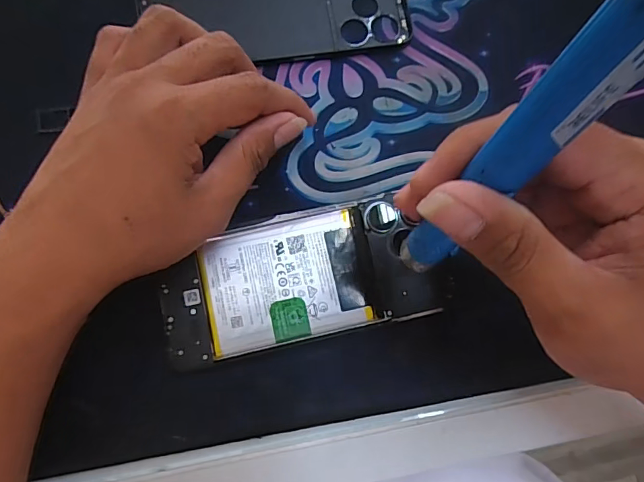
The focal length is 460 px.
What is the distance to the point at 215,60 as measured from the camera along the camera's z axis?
215mm

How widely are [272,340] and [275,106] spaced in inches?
4.84

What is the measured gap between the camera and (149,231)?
0.662 feet

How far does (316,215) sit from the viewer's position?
266 mm

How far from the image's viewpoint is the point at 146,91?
0.19 metres

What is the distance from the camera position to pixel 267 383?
0.26 meters

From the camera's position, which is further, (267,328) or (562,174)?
(267,328)

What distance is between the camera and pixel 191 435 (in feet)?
0.81

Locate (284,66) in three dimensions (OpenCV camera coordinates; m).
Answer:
(-0.023, -0.108, 0.287)

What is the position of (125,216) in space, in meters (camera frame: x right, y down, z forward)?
(-0.083, -0.010, 0.195)

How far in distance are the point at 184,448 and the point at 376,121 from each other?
217mm

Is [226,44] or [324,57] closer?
[226,44]

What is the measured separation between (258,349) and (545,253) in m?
0.16

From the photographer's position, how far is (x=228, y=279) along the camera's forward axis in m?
0.25

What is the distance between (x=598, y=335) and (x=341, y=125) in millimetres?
185

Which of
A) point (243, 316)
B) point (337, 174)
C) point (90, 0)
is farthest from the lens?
point (90, 0)

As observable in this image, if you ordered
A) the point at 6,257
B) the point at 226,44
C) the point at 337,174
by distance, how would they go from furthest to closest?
the point at 337,174 > the point at 226,44 > the point at 6,257

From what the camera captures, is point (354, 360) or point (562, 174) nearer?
point (562, 174)

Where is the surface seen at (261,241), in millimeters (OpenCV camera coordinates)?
(-34, 0, 260)

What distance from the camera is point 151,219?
200 mm

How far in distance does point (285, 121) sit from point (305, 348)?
12.2cm

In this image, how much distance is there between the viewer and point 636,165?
14.7 centimetres
